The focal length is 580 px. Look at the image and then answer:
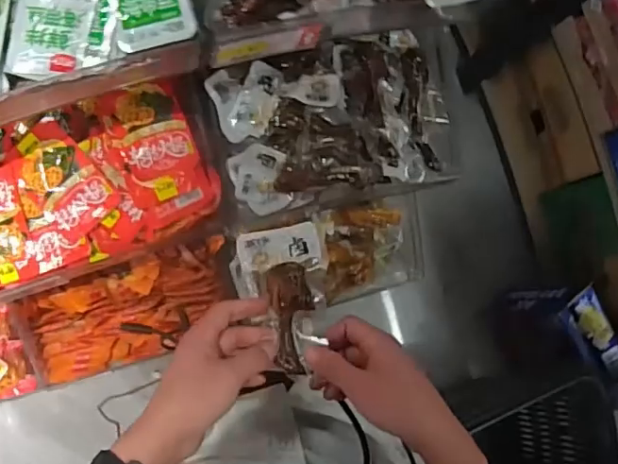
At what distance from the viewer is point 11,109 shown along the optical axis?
0.440 m

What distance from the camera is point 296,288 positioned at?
0.540m

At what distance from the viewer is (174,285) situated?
80.7 centimetres

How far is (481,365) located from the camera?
5.000 feet

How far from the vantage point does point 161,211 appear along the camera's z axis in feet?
2.059

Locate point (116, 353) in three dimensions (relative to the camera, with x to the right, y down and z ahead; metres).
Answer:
(-0.272, 0.170, 0.777)

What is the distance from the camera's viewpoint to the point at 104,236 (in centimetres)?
62.1

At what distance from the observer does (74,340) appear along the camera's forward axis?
0.771 meters

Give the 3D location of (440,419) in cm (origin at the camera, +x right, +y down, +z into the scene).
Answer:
(11.2, 14.8, 45.0)

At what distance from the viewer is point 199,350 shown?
462mm

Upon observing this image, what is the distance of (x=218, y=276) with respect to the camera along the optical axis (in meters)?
0.842
